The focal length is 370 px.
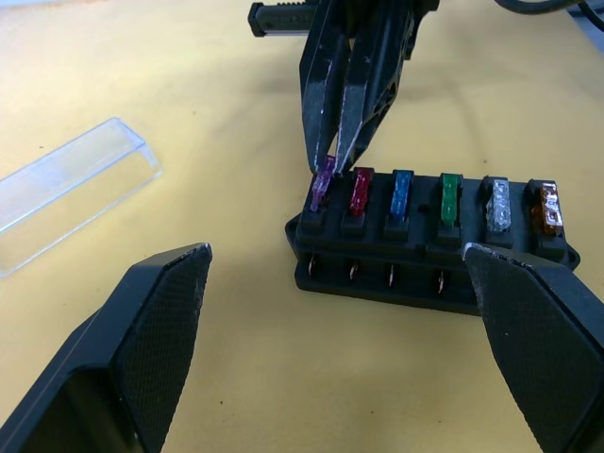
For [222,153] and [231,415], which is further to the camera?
[222,153]

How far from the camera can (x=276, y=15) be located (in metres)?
0.181

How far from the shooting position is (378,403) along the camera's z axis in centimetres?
12.1

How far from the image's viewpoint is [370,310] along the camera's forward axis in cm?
14.4

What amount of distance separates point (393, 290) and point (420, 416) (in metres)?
0.043

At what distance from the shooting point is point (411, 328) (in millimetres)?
136

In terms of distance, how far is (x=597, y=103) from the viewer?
0.204 meters

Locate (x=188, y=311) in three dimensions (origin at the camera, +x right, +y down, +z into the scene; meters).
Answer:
(-0.026, 0.020, 0.085)

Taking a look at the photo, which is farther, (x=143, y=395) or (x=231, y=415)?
(x=231, y=415)

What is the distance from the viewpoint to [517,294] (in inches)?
3.05

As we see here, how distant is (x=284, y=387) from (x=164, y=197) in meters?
0.115

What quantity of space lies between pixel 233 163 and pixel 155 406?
14.8cm

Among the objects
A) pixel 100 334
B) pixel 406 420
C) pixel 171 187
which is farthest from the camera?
pixel 171 187

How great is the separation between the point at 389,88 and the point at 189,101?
0.157m

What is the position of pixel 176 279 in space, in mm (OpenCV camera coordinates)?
(-26, 12, 79)

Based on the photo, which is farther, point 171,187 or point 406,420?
point 171,187

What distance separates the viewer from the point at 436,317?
13.8 centimetres

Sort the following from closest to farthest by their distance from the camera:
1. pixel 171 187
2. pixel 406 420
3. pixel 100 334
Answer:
pixel 100 334 < pixel 406 420 < pixel 171 187

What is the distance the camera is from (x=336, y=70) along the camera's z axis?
13.3 cm

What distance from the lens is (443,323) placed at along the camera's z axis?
13.6 centimetres

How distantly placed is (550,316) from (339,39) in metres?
0.112

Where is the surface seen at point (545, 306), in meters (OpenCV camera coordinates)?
(0.046, 0.015, 0.069)
